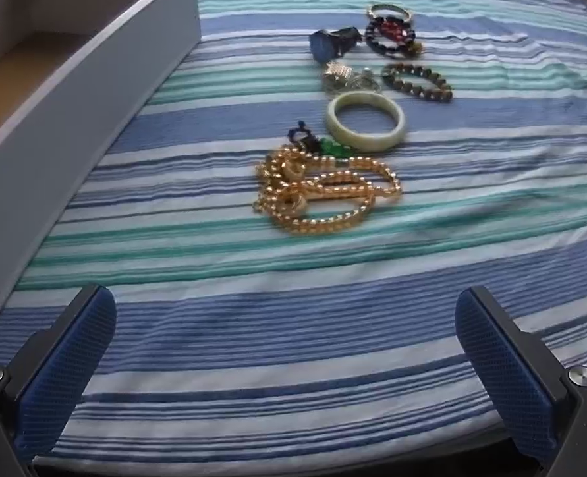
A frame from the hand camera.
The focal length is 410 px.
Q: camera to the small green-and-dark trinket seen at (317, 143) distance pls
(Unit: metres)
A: about 0.348 metres
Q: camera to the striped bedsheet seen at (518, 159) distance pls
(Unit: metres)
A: about 0.357 metres
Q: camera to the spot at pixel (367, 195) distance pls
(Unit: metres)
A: about 0.324 metres
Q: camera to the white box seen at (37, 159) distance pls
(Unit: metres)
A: about 0.258 metres
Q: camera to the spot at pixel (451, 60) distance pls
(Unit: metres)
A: about 0.450 metres
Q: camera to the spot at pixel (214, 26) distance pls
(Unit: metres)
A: about 0.477 metres
